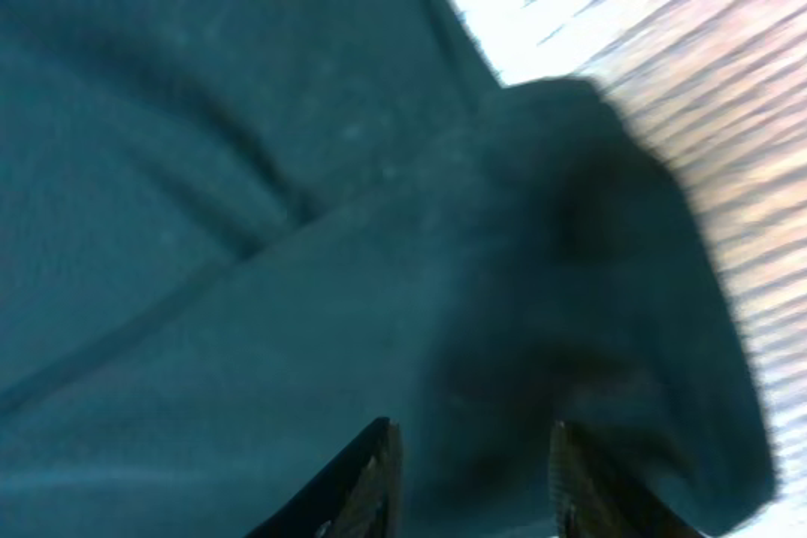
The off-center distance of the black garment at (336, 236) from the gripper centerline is 0.044 meters left.
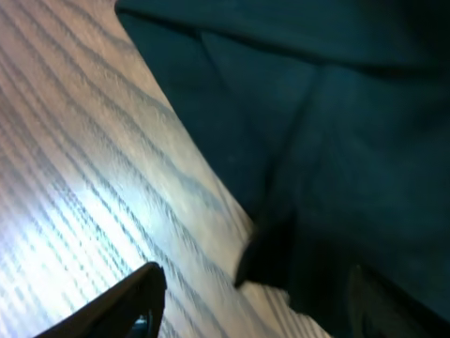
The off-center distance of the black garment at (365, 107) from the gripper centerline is 0.053 meters right.
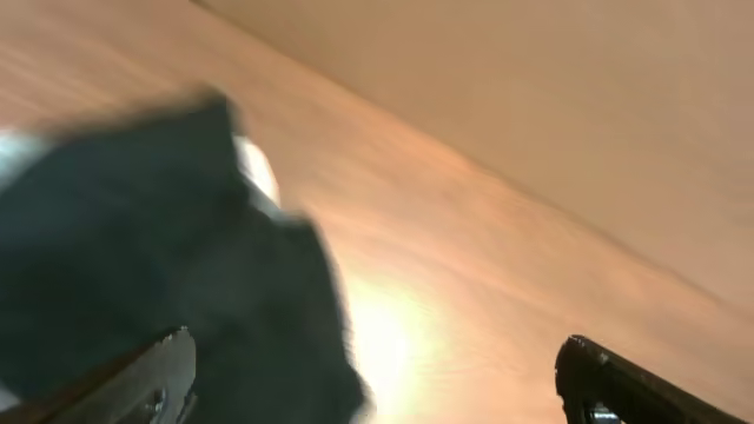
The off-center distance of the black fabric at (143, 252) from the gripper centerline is 0.205 meters left.
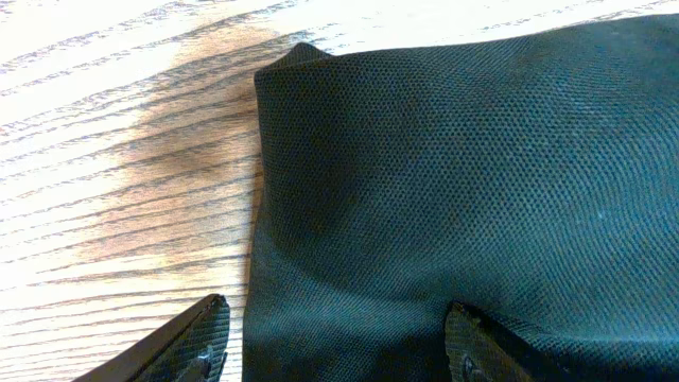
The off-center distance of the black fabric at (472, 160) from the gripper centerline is 0.028 meters right.
